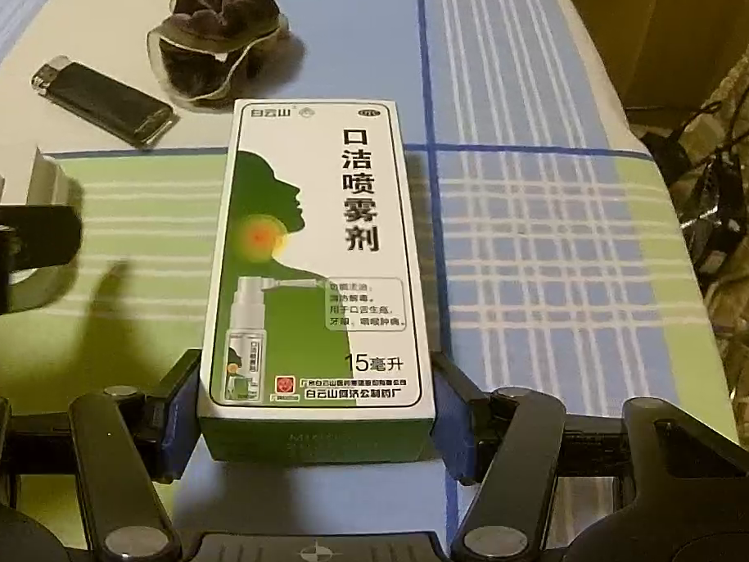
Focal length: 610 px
1. For my lab report, what is the width of the spray box (millimeters)?
I'd put it at 49 millimetres.
2. Guess the length of the spray box. (in millimeters)
I make the spray box about 104 millimetres.
